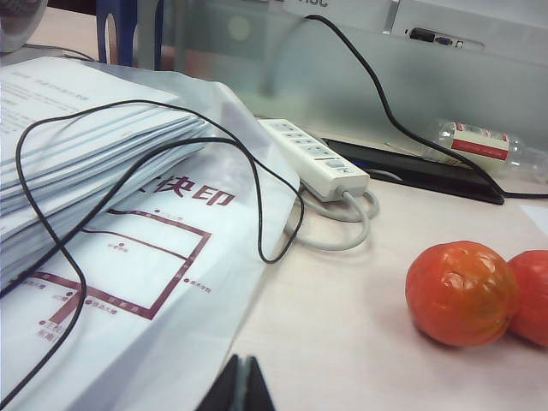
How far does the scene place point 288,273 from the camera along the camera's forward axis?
34.2 centimetres

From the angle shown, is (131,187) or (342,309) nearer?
(342,309)

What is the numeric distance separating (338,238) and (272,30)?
36.9 cm

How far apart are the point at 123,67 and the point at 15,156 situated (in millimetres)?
271

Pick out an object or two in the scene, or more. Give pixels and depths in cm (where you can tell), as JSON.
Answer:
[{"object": "plastic bag", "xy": [104, 217], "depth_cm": 31.7}, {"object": "mandarin", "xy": [461, 294], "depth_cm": 26.5}, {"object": "black cable", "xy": [163, 147]}, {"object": "white power strip", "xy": [314, 157], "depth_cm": 45.9}]

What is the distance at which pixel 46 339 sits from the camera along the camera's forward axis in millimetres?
224

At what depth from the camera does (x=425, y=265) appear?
0.952 ft

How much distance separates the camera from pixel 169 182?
375mm

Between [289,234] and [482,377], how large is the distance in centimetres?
19.8

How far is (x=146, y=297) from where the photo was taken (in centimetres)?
26.0

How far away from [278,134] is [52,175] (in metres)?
0.295

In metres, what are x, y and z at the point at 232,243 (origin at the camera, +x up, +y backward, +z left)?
(-0.031, -0.324, 0.041)

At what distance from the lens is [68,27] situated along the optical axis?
927 millimetres

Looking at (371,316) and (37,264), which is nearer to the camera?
(37,264)

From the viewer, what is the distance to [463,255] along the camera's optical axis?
0.281m

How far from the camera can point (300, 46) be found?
605mm

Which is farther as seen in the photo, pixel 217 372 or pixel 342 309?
pixel 342 309

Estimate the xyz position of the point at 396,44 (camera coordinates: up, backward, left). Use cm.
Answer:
(24.2, -58.3, -17.2)
